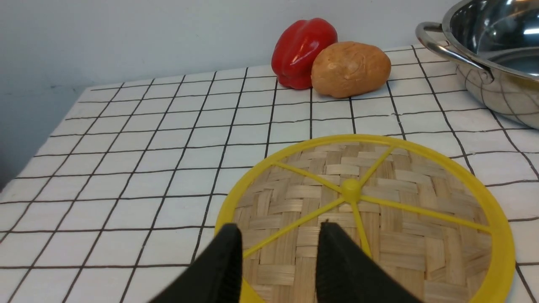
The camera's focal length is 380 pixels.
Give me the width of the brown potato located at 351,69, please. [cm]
6.2
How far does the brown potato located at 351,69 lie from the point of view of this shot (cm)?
42.0
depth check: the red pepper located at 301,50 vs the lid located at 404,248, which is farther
red pepper
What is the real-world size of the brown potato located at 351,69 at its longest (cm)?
9.0
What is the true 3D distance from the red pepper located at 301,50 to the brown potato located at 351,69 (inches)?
2.7
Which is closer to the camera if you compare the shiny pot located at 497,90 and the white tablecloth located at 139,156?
shiny pot
